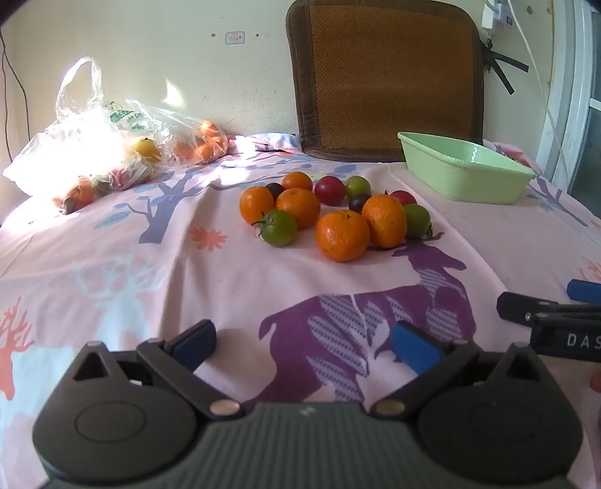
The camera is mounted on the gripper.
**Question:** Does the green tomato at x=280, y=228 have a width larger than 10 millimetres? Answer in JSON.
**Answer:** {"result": true}

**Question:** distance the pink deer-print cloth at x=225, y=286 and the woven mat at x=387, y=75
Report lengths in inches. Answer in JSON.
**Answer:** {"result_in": 17.6}

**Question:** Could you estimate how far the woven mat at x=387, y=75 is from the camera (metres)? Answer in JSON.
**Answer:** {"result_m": 0.399}

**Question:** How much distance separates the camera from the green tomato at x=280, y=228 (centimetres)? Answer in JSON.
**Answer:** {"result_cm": 19.9}

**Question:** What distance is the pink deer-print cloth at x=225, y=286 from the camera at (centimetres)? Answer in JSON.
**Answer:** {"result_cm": 17.6}

